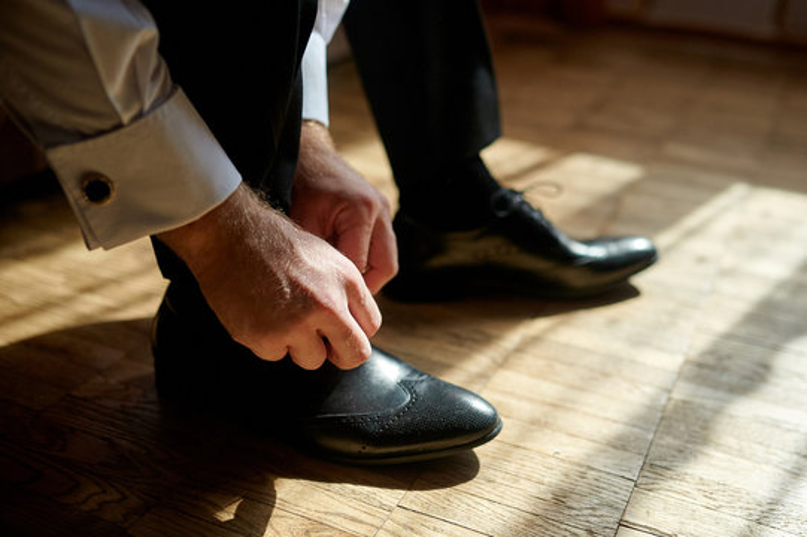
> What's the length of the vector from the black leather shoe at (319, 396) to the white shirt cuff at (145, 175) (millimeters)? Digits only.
255
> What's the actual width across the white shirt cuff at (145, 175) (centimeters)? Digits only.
7.0
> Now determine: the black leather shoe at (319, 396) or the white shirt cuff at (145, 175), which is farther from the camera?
black leather shoe
